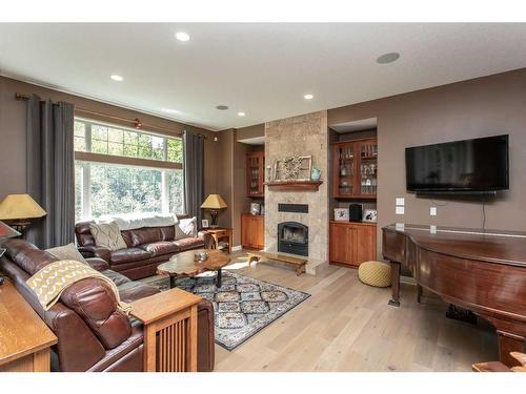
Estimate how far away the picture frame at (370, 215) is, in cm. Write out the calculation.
Edges: (362, 216), (377, 216)
Actual span ~ 26.4 cm
Span in the image = 377 - 362 = 15 px
Focal length ~ 250 px
Depth = focal length * actual span / span in the image = 250 * 26.4 / 15 = 440.0 cm
